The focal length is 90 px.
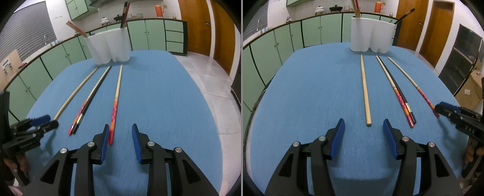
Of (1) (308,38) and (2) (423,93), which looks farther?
(1) (308,38)

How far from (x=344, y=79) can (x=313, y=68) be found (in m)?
0.097

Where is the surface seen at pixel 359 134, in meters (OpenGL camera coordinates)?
(-0.006, -0.047, -0.115)

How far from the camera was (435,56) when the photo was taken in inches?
66.12

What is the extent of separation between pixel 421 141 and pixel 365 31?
1.029ft

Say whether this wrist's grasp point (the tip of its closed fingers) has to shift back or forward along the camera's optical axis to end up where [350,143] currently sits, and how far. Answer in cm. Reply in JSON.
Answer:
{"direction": "back", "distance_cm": 2.4}

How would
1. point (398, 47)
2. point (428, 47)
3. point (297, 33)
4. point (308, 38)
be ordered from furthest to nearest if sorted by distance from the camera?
point (428, 47)
point (308, 38)
point (297, 33)
point (398, 47)

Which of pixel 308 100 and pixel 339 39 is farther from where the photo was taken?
pixel 339 39

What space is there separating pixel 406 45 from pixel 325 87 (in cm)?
290.7

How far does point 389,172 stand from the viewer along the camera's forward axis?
0.083 meters

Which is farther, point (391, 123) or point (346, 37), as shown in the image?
point (346, 37)

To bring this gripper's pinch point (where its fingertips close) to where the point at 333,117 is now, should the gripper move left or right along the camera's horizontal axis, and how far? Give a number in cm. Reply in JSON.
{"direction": "left", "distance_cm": 4.4}

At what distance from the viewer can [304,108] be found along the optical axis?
13.0cm

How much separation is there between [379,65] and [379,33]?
126mm

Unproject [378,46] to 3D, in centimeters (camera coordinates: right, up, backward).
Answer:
(5.0, 18.4, -28.6)

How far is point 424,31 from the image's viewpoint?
1.688 meters

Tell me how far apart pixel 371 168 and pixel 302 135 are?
10.1 centimetres

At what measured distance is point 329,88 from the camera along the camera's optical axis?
0.163 metres

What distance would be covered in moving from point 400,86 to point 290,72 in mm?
290

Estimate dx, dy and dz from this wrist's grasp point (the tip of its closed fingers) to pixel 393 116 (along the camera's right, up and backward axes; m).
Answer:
(0.047, 0.008, -0.009)

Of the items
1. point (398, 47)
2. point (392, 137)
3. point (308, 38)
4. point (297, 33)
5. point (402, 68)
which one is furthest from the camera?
point (308, 38)

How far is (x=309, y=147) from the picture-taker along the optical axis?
0.066 m

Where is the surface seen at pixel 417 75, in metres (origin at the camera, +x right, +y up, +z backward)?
(0.158, 0.068, -0.236)

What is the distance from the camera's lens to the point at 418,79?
22.3cm

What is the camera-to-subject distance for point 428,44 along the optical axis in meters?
1.848

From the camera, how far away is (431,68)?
5.355 ft

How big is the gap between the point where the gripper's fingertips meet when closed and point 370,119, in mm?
11
